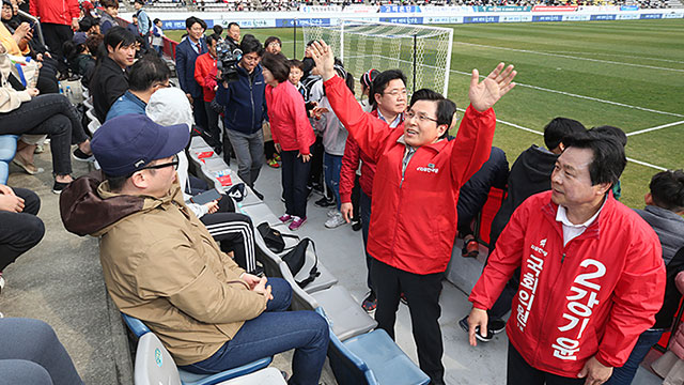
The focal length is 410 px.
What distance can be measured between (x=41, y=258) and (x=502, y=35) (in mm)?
29530

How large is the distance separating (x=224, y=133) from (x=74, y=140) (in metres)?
2.49

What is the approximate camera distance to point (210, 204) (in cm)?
321

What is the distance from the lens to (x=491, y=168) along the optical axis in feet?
10.9

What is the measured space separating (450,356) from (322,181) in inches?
135

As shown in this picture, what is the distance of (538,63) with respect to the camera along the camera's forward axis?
1698 cm

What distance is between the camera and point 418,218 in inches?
98.2

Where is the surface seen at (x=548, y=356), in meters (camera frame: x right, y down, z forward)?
(0.97, 0.77, 1.91)

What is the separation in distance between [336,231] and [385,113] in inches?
78.0

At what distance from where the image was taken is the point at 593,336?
1.83m

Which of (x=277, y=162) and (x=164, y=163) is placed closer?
(x=164, y=163)

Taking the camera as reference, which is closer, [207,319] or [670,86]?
[207,319]

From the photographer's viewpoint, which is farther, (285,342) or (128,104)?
(128,104)

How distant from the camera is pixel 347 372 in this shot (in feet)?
7.52

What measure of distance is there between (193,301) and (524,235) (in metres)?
1.59

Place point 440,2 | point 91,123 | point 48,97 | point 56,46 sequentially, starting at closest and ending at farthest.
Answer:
point 48,97, point 91,123, point 56,46, point 440,2

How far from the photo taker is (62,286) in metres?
2.87

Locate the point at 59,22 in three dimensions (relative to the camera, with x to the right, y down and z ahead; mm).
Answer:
(-6513, -3903, 9352)

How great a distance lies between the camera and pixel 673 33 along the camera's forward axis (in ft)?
93.2

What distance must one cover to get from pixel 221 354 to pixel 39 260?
6.97 ft

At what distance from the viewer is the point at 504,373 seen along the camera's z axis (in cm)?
299

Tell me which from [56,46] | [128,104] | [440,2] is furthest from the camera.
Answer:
[440,2]

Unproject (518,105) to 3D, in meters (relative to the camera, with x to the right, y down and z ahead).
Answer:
(4.68, -2.31, 10.74)
